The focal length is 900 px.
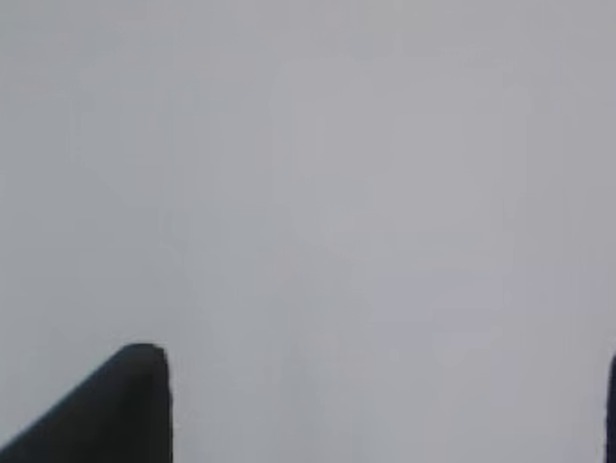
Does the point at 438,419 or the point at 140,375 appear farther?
the point at 438,419

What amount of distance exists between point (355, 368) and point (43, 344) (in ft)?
0.443

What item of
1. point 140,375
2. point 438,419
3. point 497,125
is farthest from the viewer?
point 497,125

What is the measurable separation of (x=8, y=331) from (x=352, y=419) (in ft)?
0.508

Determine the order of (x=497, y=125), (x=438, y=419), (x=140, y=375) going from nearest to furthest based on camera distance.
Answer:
1. (x=140, y=375)
2. (x=438, y=419)
3. (x=497, y=125)

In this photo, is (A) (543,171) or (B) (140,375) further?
(A) (543,171)

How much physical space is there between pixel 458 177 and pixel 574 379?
116mm

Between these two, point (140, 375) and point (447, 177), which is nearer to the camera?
point (140, 375)

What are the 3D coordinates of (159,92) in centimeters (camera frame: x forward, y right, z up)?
(48.6, -7.9, 7.4)

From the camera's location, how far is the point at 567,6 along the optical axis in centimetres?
51.2

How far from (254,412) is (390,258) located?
95 millimetres

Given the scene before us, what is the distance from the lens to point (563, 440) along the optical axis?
14.50 inches

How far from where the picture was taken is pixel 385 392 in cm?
38.4

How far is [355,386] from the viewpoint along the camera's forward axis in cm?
38.6

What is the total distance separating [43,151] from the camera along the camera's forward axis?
0.465 metres

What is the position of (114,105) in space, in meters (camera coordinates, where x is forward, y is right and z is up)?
(0.481, -0.101, 0.066)

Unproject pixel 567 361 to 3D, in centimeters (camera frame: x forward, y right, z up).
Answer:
(38.8, 11.2, -5.6)

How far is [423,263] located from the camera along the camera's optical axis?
418mm

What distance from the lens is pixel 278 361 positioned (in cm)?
39.4

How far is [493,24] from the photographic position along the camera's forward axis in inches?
19.90

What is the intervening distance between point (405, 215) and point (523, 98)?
0.101m

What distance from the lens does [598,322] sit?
1.301ft

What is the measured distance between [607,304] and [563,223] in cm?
4.6
